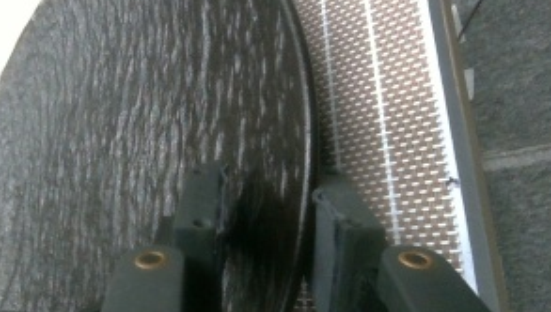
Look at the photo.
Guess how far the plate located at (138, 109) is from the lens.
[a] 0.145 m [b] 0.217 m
a
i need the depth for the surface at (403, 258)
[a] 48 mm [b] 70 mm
b
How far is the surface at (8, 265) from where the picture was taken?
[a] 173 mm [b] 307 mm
a
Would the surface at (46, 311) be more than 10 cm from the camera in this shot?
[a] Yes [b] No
a
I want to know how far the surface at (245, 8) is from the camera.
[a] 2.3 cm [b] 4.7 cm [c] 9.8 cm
c
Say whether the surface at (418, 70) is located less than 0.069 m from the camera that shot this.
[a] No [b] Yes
a
